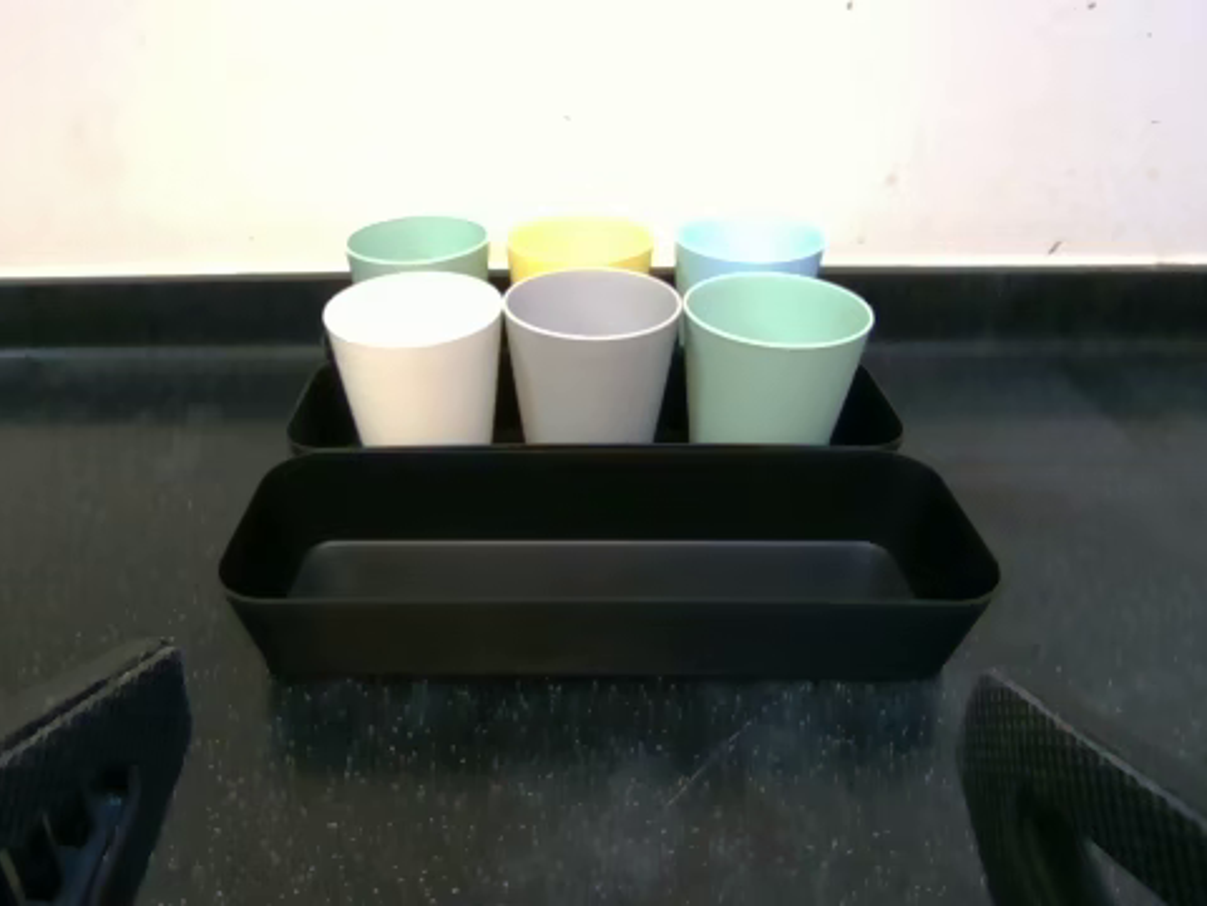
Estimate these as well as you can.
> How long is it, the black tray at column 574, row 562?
Based on the photo, the length of the black tray at column 574, row 562 is estimated at 269 millimeters.
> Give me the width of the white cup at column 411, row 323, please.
A grasp on the white cup at column 411, row 323 requires a jaw opening of about 68 millimeters.
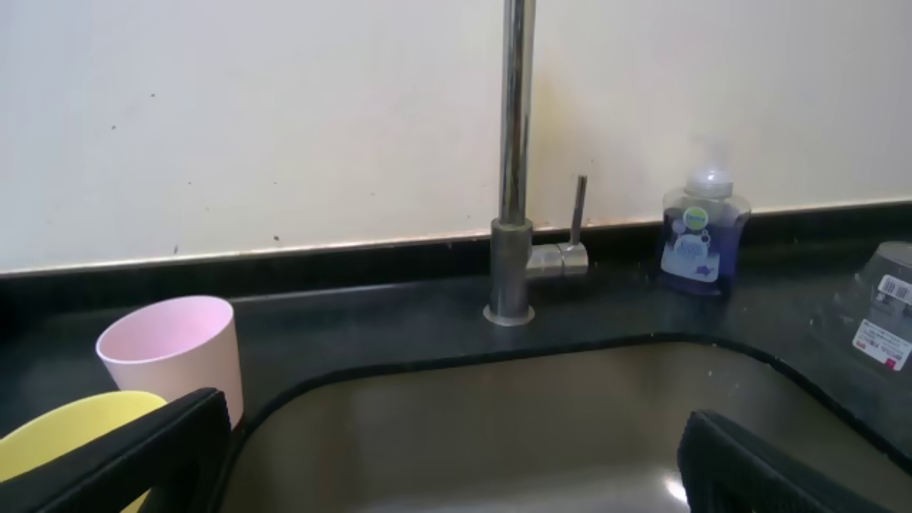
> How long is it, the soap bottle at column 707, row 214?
Based on the photo, the length of the soap bottle at column 707, row 214 is estimated at 132 millimeters.
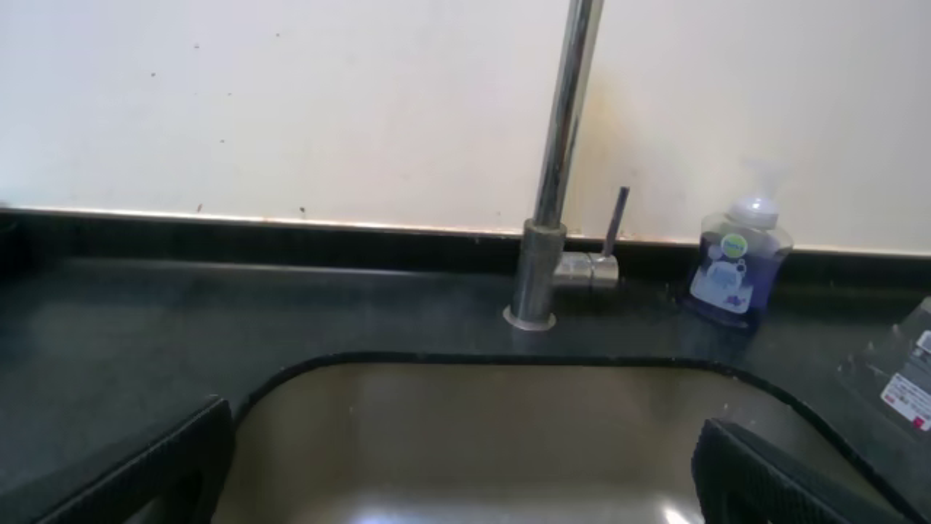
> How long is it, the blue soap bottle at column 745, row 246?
Based on the photo, the length of the blue soap bottle at column 745, row 246 is estimated at 125 millimeters.
